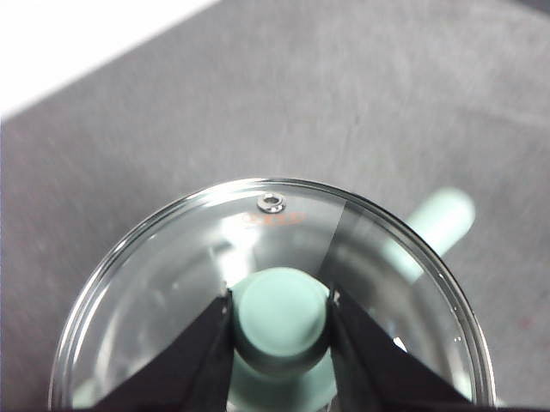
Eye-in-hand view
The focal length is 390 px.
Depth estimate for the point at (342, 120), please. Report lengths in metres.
I'd estimate 0.452m.
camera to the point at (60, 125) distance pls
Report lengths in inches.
16.7in from the camera.
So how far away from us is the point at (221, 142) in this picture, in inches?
It's roughly 16.7in from the lens.
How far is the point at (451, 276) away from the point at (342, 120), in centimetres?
Estimated: 31.9cm.
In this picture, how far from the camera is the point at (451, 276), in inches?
The camera is 6.3in from the point at (451, 276).
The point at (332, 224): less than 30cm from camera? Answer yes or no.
Yes.
